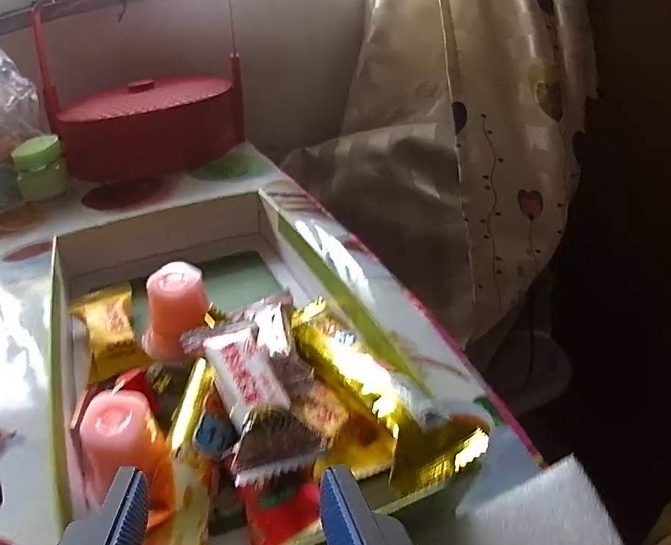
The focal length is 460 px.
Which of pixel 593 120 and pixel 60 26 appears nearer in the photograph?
pixel 60 26

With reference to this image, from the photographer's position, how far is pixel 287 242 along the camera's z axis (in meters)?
0.295

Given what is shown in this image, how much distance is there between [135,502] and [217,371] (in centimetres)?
8.0

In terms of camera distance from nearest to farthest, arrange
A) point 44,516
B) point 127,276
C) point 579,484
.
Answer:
1. point 44,516
2. point 579,484
3. point 127,276

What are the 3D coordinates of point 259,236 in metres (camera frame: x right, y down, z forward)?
(-0.055, -0.026, 0.333)

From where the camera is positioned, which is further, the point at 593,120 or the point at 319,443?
the point at 593,120

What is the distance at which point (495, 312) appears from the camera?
580 millimetres

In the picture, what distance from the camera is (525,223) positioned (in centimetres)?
59.5

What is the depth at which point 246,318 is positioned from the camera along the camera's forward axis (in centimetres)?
21.1

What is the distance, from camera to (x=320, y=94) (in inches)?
28.89

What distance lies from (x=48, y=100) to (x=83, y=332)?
1.230 ft

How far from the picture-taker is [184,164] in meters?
0.467

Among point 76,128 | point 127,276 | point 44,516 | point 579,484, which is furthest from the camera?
point 76,128

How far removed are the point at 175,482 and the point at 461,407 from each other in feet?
0.465

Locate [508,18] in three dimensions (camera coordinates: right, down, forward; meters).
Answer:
(0.249, -0.346, 0.526)

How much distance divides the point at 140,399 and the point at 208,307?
0.078 metres

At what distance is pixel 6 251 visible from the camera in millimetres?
325

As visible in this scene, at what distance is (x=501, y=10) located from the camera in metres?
0.528

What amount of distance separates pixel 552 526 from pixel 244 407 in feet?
0.440

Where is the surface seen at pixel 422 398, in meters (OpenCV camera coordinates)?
(0.034, 0.045, 0.165)

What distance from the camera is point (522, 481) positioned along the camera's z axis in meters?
0.185

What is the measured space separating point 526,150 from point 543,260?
14.8 cm

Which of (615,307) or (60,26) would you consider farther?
(615,307)
